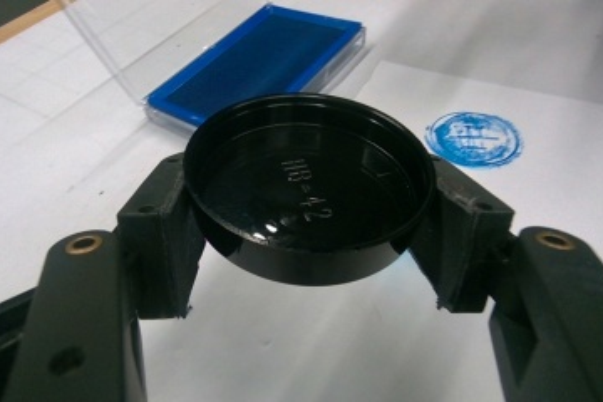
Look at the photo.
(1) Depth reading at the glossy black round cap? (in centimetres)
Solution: Somewhere near 10.6 cm.
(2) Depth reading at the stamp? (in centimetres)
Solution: Somewhere near 19.5 cm.
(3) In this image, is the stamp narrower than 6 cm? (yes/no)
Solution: Yes.
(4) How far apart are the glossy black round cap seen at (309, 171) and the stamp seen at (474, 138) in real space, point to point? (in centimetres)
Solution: The distance is about 13.3 cm.
